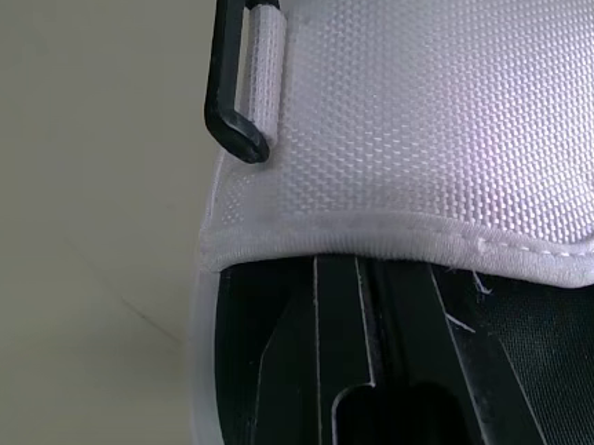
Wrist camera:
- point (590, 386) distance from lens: 10.0cm
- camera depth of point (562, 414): 9.6cm
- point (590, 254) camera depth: 8.3cm
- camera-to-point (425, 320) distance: 6.5cm
